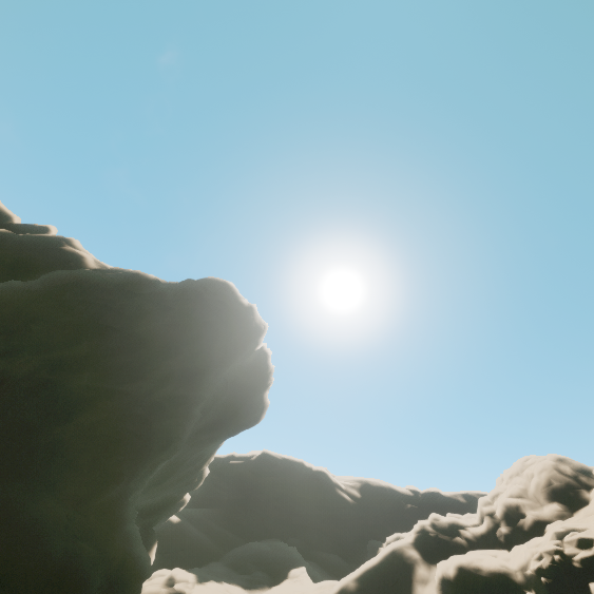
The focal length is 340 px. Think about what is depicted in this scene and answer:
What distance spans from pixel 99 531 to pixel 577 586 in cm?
2389

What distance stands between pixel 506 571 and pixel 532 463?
13769mm

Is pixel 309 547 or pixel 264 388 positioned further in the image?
pixel 309 547

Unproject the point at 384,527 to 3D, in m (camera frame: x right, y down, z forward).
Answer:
(13.05, 34.56, 49.05)

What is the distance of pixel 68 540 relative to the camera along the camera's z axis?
443 inches

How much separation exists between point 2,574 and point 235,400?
1562 centimetres

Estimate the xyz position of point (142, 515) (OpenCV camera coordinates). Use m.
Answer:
(-12.08, 17.20, 25.69)

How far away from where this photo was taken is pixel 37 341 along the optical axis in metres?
14.7

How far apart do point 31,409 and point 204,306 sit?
9.53 m

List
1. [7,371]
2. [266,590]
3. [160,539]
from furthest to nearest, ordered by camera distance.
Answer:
1. [160,539]
2. [266,590]
3. [7,371]

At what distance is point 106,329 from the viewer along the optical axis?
52.6 feet

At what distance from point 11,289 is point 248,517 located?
41.0 meters

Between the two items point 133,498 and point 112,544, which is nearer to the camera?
point 112,544

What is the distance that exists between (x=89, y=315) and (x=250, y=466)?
39068 mm

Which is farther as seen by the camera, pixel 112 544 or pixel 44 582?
pixel 112 544

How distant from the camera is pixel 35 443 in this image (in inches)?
522

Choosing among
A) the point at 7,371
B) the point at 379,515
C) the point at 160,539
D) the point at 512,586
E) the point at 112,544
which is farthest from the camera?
the point at 379,515

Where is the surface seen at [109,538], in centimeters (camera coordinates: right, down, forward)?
(-712, 920, 1239)

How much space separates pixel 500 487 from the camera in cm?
3236

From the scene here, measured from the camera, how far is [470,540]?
28.7 metres

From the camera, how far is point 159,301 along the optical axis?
783 inches

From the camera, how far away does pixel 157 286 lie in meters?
21.4

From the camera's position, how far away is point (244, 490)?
4683 cm
